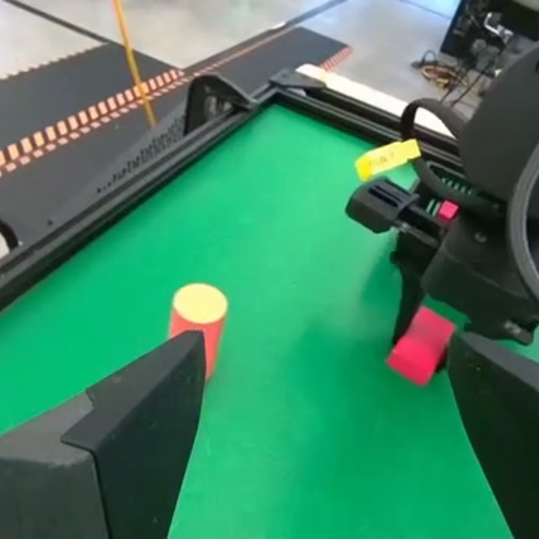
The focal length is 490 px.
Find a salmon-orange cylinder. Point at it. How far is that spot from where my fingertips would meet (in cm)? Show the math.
Where the fingertips would meet: pixel (326, 359), depth: about 11.0 cm
Salmon-orange cylinder: pixel (198, 309), depth: about 26.3 cm
Ahead = object depth - fingertip depth = 26.3 - 11.0 = 15.3 cm
Right of the fingertips: about -5.5 cm
Down from the fingertips: about 0.0 cm
Distance = sqrt(ahead^2 + right^2 + down^2) = sqrt(15.3^2 + (-5.5)^2 + 0.0^2) = 16.3 cm
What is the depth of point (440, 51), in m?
3.78
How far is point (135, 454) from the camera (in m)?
0.07
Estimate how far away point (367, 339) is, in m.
0.36
